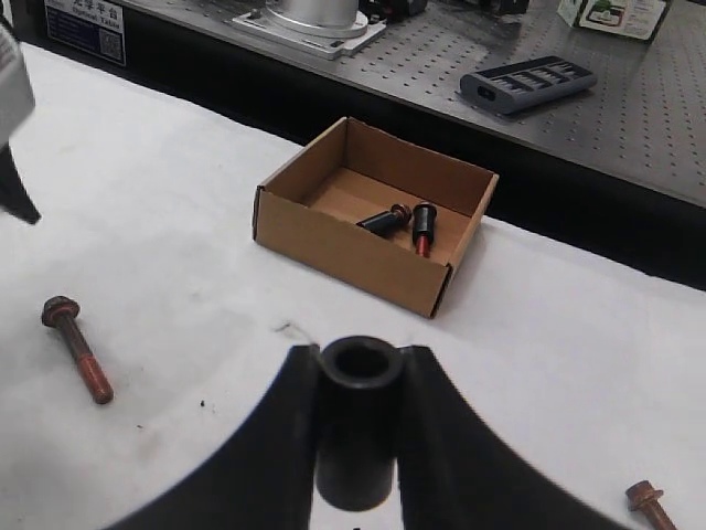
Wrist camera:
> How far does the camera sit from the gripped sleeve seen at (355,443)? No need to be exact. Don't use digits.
Eleven centimetres
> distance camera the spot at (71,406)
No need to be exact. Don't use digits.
Twenty-eight centimetres
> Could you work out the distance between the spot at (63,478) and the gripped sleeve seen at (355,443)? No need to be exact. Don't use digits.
Twenty-one centimetres
